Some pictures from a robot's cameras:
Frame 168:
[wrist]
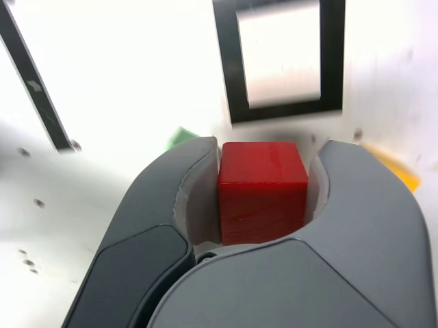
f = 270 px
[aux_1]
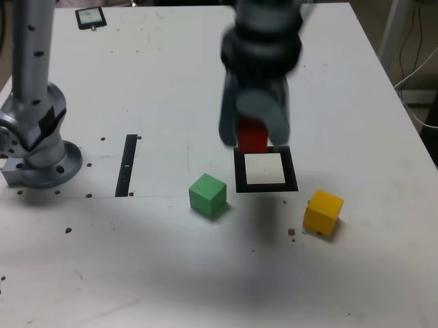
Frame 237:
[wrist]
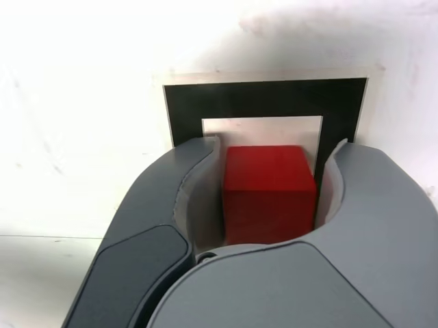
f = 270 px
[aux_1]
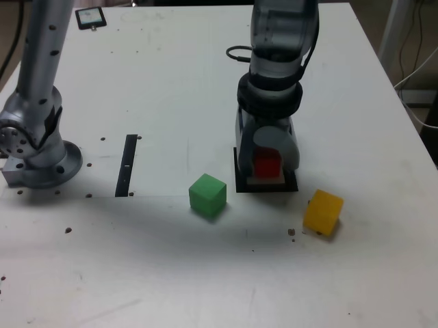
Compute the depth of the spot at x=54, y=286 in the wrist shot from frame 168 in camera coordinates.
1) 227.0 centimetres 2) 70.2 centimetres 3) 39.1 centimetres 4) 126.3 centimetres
3)
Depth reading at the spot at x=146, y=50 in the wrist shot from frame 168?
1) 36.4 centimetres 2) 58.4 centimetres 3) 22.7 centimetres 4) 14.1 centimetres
3)
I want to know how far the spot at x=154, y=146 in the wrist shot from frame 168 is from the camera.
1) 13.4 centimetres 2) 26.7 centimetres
2)
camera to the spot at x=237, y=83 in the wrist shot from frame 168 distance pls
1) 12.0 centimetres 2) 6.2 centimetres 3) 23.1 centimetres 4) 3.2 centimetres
3)
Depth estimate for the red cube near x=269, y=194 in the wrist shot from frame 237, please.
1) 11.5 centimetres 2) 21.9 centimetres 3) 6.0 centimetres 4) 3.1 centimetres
1)
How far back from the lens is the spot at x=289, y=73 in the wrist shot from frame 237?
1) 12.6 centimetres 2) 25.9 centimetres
1)
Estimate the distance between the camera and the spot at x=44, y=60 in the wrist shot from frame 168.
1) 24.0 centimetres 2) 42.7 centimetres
1)
